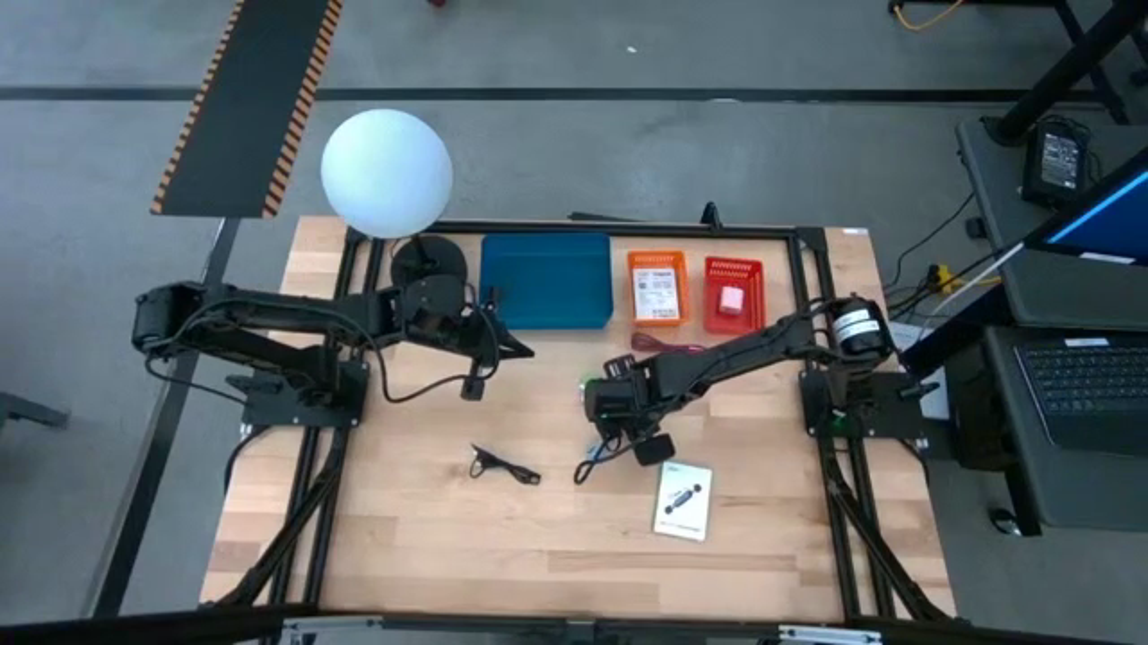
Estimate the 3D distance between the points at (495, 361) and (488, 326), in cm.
7.4
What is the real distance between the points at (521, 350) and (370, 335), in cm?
23.3
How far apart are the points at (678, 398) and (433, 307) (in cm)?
35.8
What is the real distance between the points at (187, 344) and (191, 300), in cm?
6.9
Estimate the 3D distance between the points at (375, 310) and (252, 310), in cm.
15.1
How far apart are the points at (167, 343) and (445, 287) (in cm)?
33.8
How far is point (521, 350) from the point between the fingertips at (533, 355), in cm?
2.3
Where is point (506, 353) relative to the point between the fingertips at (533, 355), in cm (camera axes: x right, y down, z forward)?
-3.9, -0.5, -3.4
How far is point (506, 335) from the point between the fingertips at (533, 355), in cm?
6.2
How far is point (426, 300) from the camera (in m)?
0.755
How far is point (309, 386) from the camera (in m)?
0.904
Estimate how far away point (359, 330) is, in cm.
77.1
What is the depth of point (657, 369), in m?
0.806
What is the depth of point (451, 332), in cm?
83.6
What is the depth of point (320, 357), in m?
0.909
